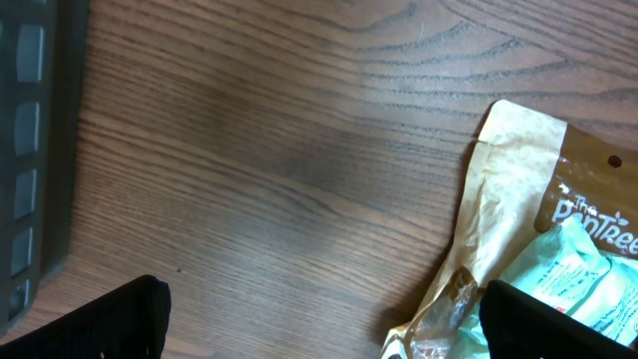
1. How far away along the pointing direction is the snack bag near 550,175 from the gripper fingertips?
100mm.
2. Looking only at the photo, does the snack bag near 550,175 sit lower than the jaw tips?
No.
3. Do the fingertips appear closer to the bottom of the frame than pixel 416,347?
No.
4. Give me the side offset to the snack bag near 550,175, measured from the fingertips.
Right 136mm.
